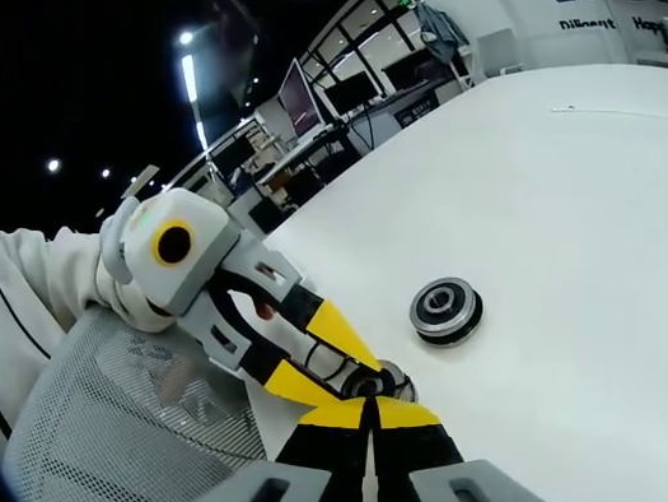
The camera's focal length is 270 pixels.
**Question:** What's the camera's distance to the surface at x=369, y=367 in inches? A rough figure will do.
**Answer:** 5 inches

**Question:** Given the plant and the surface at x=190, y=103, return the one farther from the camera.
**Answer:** not visible

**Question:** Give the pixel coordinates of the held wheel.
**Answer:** x=368, y=382

